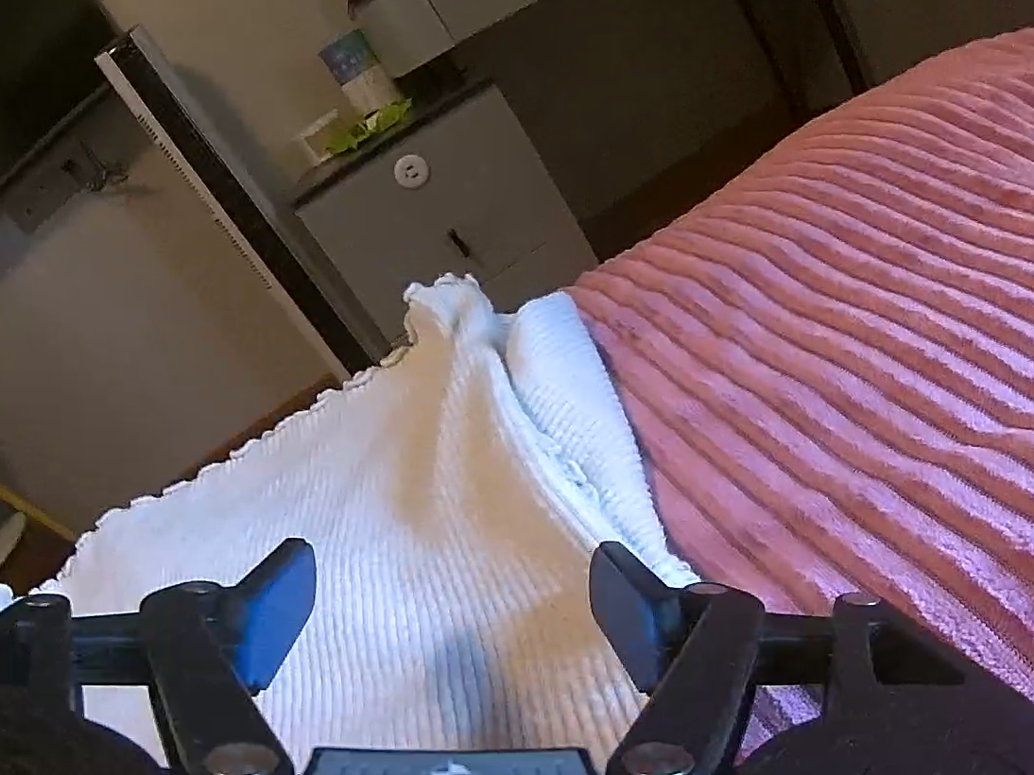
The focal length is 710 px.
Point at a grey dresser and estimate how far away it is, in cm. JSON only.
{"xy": [464, 196], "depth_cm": 116.5}
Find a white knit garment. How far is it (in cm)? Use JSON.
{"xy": [453, 490], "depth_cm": 23.7}
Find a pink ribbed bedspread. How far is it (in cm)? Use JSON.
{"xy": [904, 367], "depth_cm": 17.6}
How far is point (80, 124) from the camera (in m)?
1.43
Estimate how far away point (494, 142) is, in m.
1.13
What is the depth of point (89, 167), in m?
1.48
